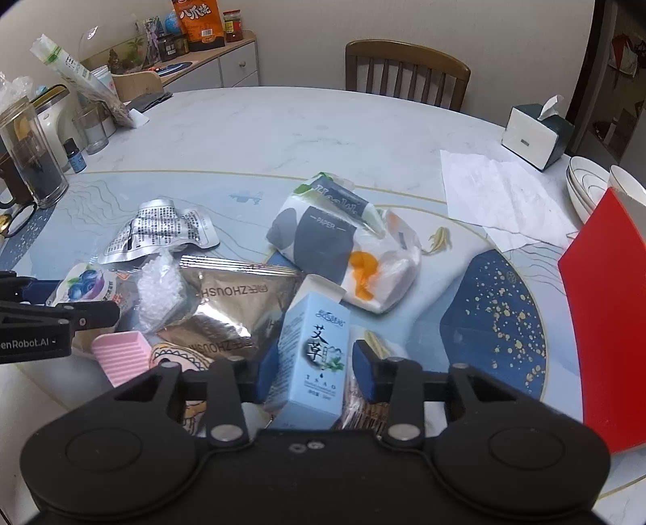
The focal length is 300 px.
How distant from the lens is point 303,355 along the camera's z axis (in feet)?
0.490

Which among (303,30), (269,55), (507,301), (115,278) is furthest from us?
(269,55)

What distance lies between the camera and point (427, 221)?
0.899ft

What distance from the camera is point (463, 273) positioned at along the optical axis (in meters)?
0.238

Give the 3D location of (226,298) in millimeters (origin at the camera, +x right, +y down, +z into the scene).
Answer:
(-54, 13, 176)

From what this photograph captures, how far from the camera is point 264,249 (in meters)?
0.254

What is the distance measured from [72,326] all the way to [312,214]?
6.97 inches

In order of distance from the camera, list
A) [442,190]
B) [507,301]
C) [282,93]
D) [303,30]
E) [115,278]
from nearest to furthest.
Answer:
1. [115,278]
2. [507,301]
3. [442,190]
4. [282,93]
5. [303,30]

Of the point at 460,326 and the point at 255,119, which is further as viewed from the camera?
the point at 255,119

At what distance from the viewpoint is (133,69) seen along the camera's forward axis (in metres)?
0.634

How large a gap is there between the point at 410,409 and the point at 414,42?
118.6 centimetres

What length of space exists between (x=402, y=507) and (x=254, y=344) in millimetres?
140

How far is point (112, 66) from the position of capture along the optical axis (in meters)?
0.558

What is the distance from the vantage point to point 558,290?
0.740ft

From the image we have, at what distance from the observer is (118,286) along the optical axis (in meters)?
0.198

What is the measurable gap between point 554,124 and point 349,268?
42.2 centimetres

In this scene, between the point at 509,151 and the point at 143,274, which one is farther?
the point at 509,151

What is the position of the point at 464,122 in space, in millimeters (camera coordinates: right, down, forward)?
(258, -266, 428)

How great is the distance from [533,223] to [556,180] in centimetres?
16.7

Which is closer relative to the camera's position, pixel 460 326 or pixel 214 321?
pixel 214 321

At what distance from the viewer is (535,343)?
0.195 metres

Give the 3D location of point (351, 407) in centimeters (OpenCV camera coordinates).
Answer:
(1.9, 7.0, 15.0)

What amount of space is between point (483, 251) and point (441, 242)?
0.146ft
